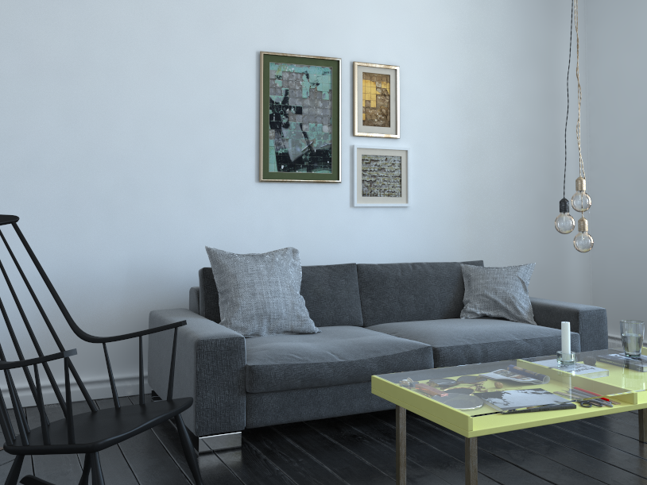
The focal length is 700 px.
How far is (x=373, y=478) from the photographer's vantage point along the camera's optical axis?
275 centimetres

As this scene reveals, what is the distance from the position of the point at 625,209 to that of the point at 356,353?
9.34 ft

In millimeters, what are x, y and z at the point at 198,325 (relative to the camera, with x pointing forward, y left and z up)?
(3317, 581, -384)

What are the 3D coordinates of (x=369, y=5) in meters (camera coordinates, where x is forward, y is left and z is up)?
(4.59, -0.31, 1.59)

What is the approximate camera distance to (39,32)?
3.75 meters

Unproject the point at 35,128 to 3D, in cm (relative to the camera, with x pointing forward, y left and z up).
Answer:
(377, 155, 61)

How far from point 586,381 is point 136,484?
25.6ft

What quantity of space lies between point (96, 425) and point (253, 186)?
2.31 metres

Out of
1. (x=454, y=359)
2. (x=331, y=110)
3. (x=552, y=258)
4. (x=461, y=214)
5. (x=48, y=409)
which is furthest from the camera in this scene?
(x=552, y=258)

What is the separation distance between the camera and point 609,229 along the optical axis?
529 centimetres

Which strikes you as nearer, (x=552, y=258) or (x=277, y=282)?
(x=277, y=282)

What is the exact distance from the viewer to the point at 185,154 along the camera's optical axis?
4111mm

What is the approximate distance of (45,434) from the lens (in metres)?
2.00

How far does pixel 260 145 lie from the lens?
4.29 m

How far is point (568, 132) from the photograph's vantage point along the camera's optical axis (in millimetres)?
5355

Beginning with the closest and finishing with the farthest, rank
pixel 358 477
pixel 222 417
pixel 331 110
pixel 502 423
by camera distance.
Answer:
pixel 502 423 < pixel 358 477 < pixel 222 417 < pixel 331 110

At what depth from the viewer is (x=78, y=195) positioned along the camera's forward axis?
3873 mm

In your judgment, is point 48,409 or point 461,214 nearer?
point 48,409

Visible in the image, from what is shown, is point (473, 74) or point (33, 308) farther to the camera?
point (473, 74)

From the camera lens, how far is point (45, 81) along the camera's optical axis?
149 inches

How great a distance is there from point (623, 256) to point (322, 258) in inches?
91.9

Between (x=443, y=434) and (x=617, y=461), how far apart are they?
0.75 m

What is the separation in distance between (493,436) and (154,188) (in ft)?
7.41
